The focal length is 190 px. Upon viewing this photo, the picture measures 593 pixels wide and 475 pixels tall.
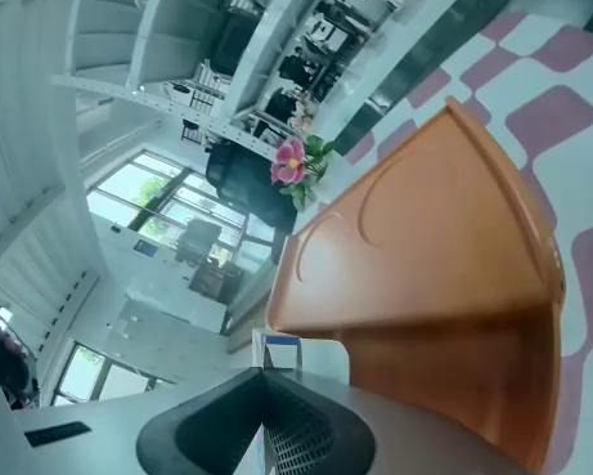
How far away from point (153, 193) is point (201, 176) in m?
1.644

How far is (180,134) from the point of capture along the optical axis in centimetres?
492.0

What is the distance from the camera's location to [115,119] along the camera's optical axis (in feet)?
11.197

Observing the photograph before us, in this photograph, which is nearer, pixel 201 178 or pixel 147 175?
pixel 147 175

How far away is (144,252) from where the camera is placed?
303.3cm

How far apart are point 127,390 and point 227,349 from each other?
1.804 m

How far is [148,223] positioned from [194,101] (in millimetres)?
3263

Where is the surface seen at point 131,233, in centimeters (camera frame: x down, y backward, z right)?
(-19.1, -310.9, -323.7)

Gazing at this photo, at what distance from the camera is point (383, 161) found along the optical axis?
0.559 ft

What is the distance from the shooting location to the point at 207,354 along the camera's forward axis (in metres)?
2.346

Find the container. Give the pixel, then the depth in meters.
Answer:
[440, 263], 0.093 meters

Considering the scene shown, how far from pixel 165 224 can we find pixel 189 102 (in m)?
3.192

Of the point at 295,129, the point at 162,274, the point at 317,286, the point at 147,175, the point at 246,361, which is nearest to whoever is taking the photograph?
the point at 317,286

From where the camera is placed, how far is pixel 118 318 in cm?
191.7

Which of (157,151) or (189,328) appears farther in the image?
(157,151)

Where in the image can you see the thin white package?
[288, 355]

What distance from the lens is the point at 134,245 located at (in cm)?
299.9

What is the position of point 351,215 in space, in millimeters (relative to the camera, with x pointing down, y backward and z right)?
(-21, -186, 52)

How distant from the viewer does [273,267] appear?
6.643ft
